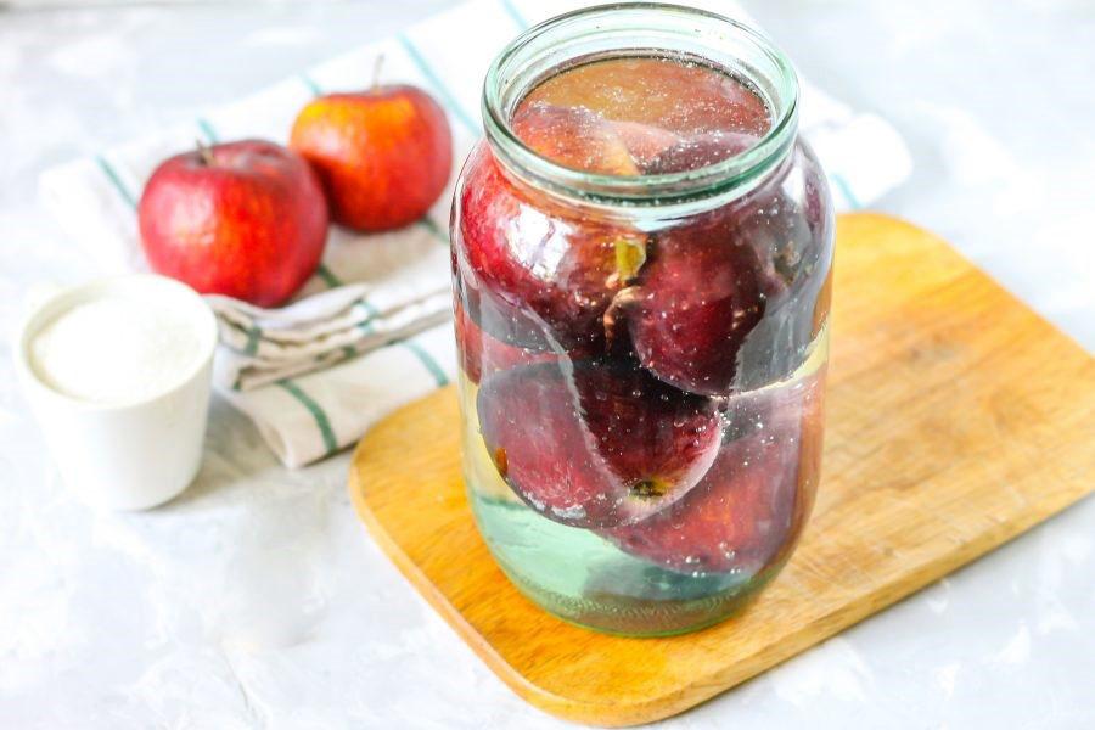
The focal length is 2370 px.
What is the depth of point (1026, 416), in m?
0.846
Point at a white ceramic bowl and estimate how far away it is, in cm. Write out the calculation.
Location: (125, 430)
Endpoints: (121, 276), (128, 507)
Size in pixels = sqrt((128 - 121)**2 + (507 - 276)**2) = 231 px
Actual size ~ 8.0 cm
Distance = focal length * actual size / size in pixels = 2370 * 8.0 / 231 = 82.1 cm
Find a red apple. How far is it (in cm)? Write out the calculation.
Location: (235, 220)
Endpoints: (138, 208), (325, 230)
Size in pixels = sqrt((325 - 138)**2 + (230 - 208)**2) = 188 px
Actual size ~ 7.1 cm
Distance = focal length * actual size / size in pixels = 2370 * 7.1 / 188 = 89.5 cm
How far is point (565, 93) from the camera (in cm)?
72.3
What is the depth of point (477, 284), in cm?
71.1
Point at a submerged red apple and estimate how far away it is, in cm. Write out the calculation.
Location: (596, 439)
Endpoints: (479, 422), (713, 456)
Size in pixels = sqrt((713 - 479)**2 + (456 - 422)**2) = 236 px
Actual size ~ 7.1 cm
Distance = focal length * actual size / size in pixels = 2370 * 7.1 / 236 = 71.3 cm
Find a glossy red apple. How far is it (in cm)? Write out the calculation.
Location: (537, 262)
Endpoints: (459, 189), (605, 327)
Size in pixels = sqrt((605 - 459)**2 + (327 - 189)**2) = 201 px
Actual size ~ 5.9 cm
Distance = focal length * actual size / size in pixels = 2370 * 5.9 / 201 = 69.6 cm
